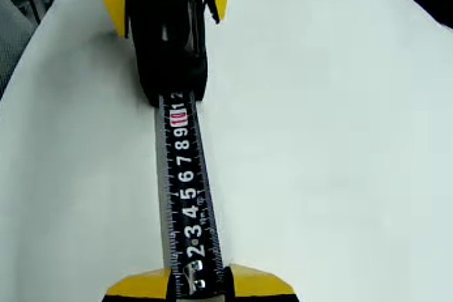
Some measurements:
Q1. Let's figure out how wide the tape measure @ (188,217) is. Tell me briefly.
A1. 0.9 inches, roughly.

